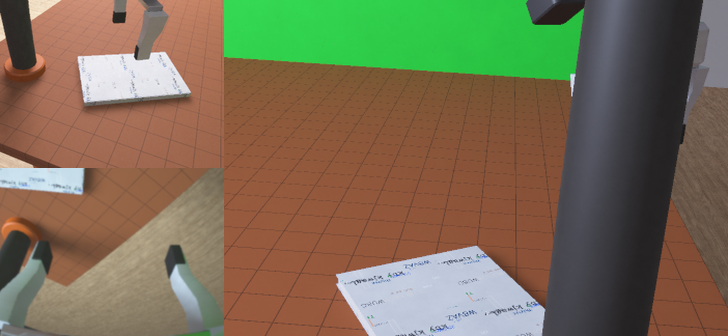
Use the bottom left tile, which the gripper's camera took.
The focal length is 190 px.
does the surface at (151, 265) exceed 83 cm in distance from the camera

yes

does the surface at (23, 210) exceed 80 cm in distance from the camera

no

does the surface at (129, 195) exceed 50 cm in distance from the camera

no

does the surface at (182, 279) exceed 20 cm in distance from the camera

no

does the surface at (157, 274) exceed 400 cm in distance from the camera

no

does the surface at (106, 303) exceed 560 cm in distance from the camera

no

